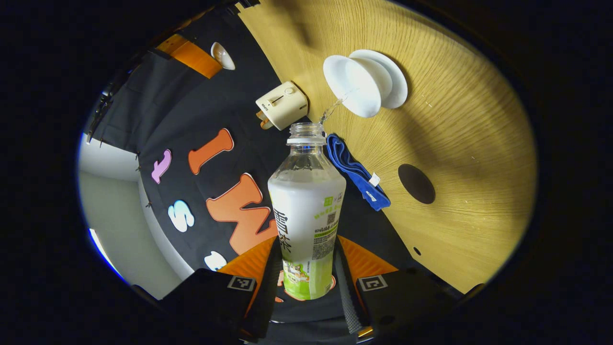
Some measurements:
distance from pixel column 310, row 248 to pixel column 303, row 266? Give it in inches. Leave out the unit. 0.9
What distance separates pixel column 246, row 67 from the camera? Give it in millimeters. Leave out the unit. 496
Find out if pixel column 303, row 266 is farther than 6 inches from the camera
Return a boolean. false
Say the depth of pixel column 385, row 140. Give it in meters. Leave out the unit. 0.230
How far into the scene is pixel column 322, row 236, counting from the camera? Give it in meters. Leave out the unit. 0.093
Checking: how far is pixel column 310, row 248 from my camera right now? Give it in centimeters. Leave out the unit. 9.3
